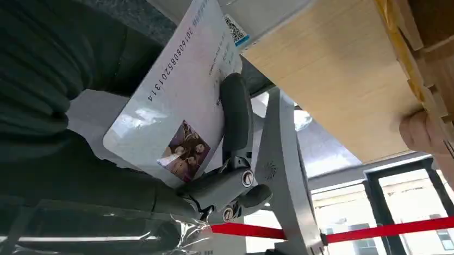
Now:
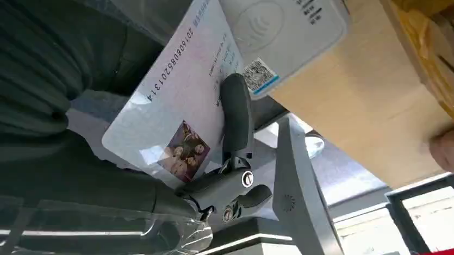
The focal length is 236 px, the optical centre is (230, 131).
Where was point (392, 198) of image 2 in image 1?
[369, 175]
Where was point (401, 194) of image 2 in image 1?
[379, 173]
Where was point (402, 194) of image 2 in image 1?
[379, 172]
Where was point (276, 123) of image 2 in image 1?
[266, 93]
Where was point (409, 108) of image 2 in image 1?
[384, 85]
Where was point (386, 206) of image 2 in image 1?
[362, 182]
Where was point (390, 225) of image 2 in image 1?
[364, 200]
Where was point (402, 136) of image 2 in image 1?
[375, 113]
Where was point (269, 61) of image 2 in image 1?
[238, 20]
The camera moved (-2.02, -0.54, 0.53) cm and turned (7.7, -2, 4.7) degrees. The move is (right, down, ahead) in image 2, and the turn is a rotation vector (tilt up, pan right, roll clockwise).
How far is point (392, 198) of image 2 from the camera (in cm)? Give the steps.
Match in image 1: (369, 175)
Lens distortion: small
With the camera's turn undone = (369, 175) rotated by (-7.7, 2, -4.7) degrees = (390, 197)
Shift in x = 390 - 392 = -2 px, too small to triangulate
Depth by eye: about 314.2 cm
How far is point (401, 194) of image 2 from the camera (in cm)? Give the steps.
Match in image 1: (379, 173)
Lens distortion: small
With the camera's turn undone = (379, 173) rotated by (-7.7, 2, -4.7) degrees = (400, 195)
Shift in x = 400 - 401 = -1 px, too small to triangulate
Depth by eye: about 313.9 cm
